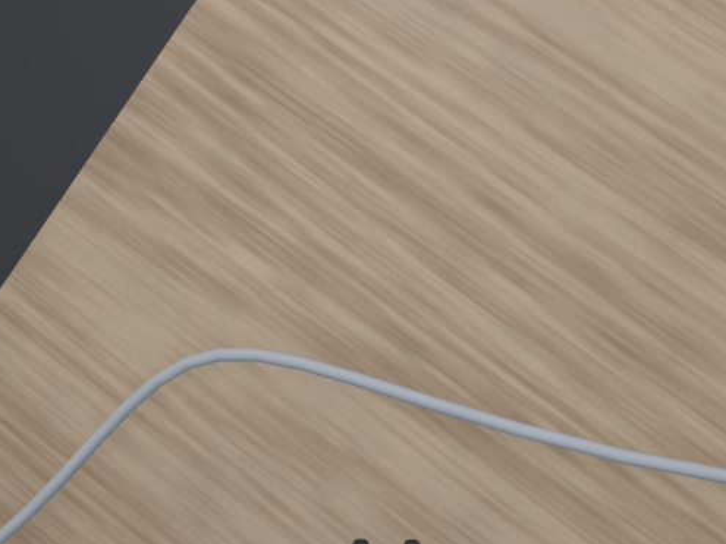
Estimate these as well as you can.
**Give the depth of point [324, 525] relative to the camera. Report lengths in cm.**
20.2

**From this vantage point, how far off is point [159, 354]? Report lengths in cm.**
21.3

**What's the as-the-crow-flies distance from point [593, 302] to point [131, 373]? Report lengths in cm.**
14.9

**Is point [519, 445] more than 30 centimeters from where the picture was taken? Reply YES or NO.**
NO

**Where along the depth axis is point [556, 167], counting from the camera? Report lengths in cm.**
19.7

**what is distance of point [593, 302] to the camera
Report lengths in cm.**
19.4

**Camera-to-point [222, 447] range? Report lengths in cm.**
20.8

**Where along the depth axis is point [131, 373], counting from the camera? Report lengths in cm.**
21.4

